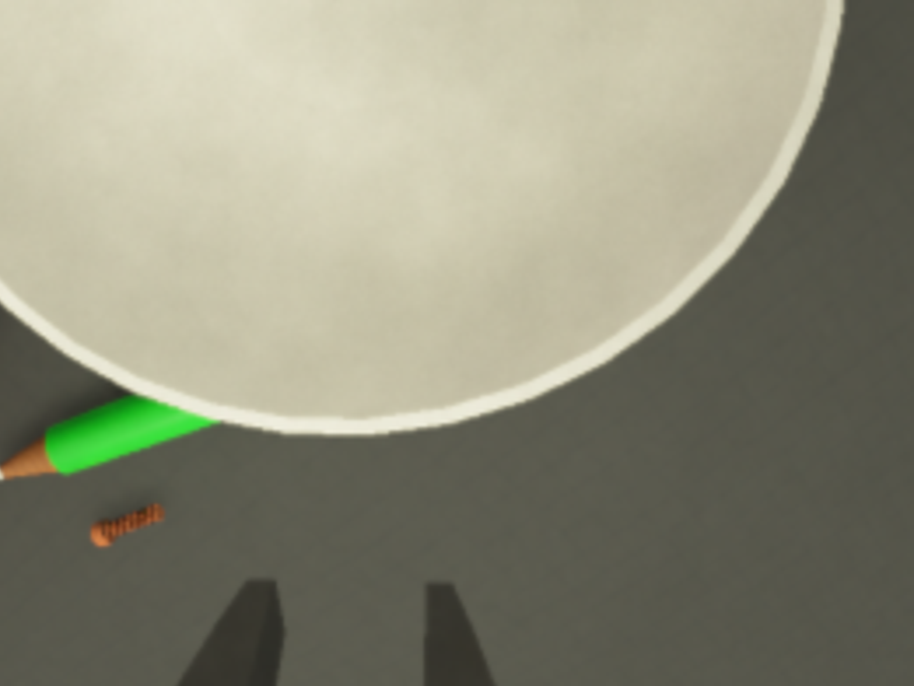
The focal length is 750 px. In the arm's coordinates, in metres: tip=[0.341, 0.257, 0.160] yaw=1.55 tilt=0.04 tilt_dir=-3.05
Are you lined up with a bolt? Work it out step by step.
Bolt: pixel (124, 523)
Going straight down, the gripper lands at: (389, 311)
Gap right in the image ≈ -0.082 m
Gap up in the image ≈ -0.066 m
Image right, in the arm's axes = (cos(yaw), sin(yaw)) = (cos(1.55), sin(1.55)) = (0.021, 1.000)
Image up, in the arm's axes = (-sin(yaw), cos(yaw)) = (-1.000, 0.021)
Move = gap right * image right + gap up * image up = -0.082 * (0.021, 1.000) + (-0.066) * (-1.000, 0.021) = (0.064, -0.083) m
Goal = tip + move = (0.341, 0.257) + (0.064, -0.083) = (0.405, 0.174) m
Distance to move = sqrt(0.064^2 + (-0.083)^2) = 0.105 m
Lined up (within 0.02 m)? 0.105 >= 0.02, so no
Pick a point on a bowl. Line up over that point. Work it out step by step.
Bowl: pixel (351, 19)
Going straight down, the gripper lands at: (389, 311)
Gap right in the image ≈ -0.006 m
Gap up in the image ≈ 0.070 m
Image right, in the arm's axes = (cos(yaw), sin(yaw)) = (cos(1.55), sin(1.55)) = (0.021, 1.000)
Image up, in the arm's axes = (-sin(yaw), cos(yaw)) = (-1.000, 0.021)
Move = gap right * image right + gap up * image up = -0.006 * (0.021, 1.000) + 0.070 * (-1.000, 0.021) = (-0.070, -0.005) m
Goal = tip + move = (0.341, 0.257) + (-0.070, -0.005) = (0.271, 0.252) m
Distance to move = sqrt((-0.070)^2 + (-0.005)^2) = 0.070 m
Lined up to begin with (within 0.02 m)? 0.070 >= 0.02, so no
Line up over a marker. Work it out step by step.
Marker: pixel (99, 435)
Going straight down, the gripper lands at: (389, 311)
Gap right in the image ≈ -0.076 m
Gap up in the image ≈ -0.030 m
Image right, in the arm's axes = (cos(yaw), sin(yaw)) = (cos(1.55), sin(1.55)) = (0.021, 1.000)
Image up, in the arm's axes = (-sin(yaw), cos(yaw)) = (-1.000, 0.021)
Move = gap right * image right + gap up * image up = -0.076 * (0.021, 1.000) + (-0.030) * (-1.000, 0.021) = (0.028, -0.077) m
Goal = tip + move = (0.341, 0.257) + (0.028, -0.077) = (0.369, 0.180) m
Distance to move = sqrt(0.028^2 + (-0.077)^2) = 0.082 m
Lined up to begin with (within 0.02 m)? 0.082 >= 0.02, so no
